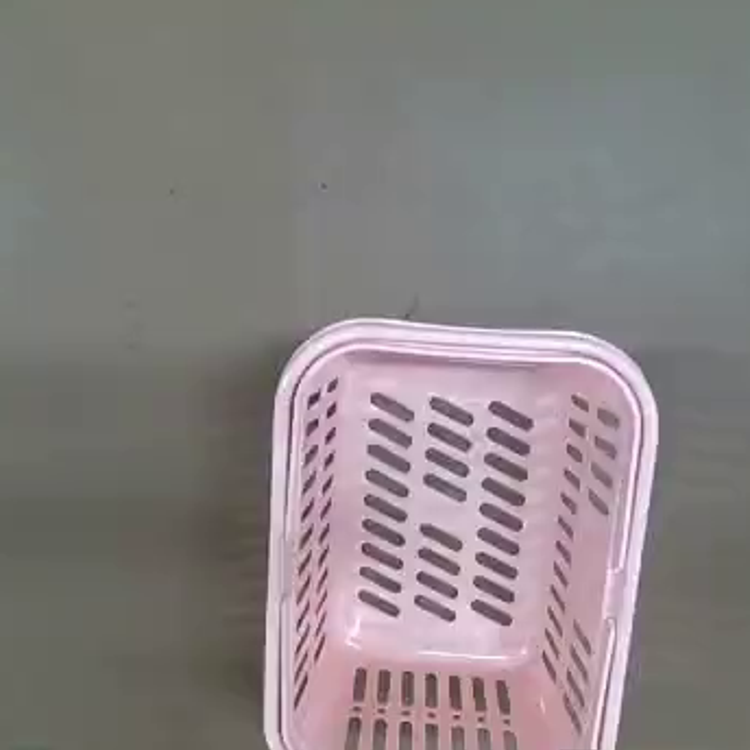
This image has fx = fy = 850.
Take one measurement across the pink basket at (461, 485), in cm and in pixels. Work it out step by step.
True span ≈ 19.5 cm
Opposite edges: (272, 557), (635, 581)
Span in the image = √((635 - 272)² + (581 - 557)²) = 364 px
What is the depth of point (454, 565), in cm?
61.1
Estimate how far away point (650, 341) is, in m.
0.569
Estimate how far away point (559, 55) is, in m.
0.535
